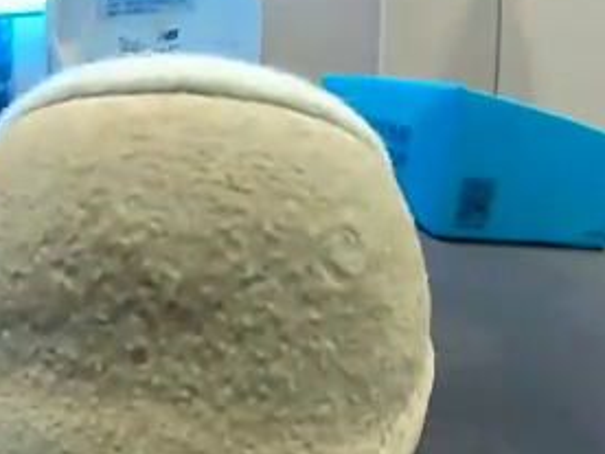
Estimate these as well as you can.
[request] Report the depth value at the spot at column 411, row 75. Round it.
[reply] 1.9 metres.
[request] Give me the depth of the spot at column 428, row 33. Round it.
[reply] 1.9 metres.
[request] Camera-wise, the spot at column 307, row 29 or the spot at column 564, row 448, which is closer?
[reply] The spot at column 564, row 448.
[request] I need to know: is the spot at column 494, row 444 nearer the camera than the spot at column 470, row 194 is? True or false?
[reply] True.
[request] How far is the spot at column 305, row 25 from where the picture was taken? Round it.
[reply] 1.8 metres.
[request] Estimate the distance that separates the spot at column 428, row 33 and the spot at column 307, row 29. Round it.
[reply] 0.6 metres.
